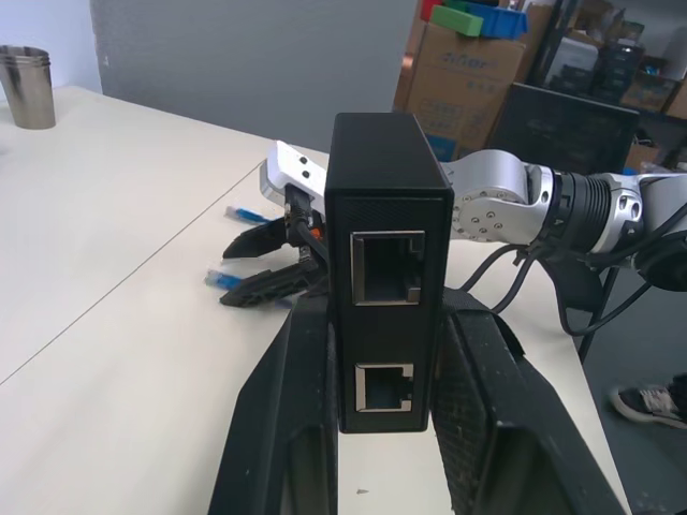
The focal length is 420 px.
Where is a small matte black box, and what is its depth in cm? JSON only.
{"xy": [388, 192], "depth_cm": 6.9}
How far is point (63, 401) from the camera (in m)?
0.248
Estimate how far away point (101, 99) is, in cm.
70.6
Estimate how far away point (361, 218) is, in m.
0.071
